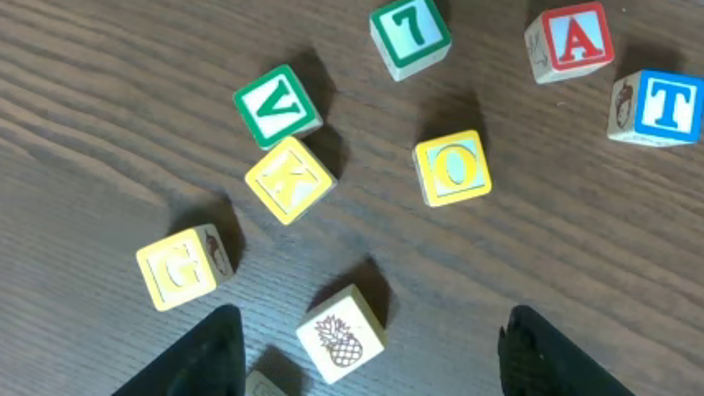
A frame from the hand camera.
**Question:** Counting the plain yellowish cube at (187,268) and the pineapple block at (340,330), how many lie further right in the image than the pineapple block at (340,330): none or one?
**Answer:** none

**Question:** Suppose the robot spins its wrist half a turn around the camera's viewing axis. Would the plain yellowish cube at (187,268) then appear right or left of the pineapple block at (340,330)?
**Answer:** right

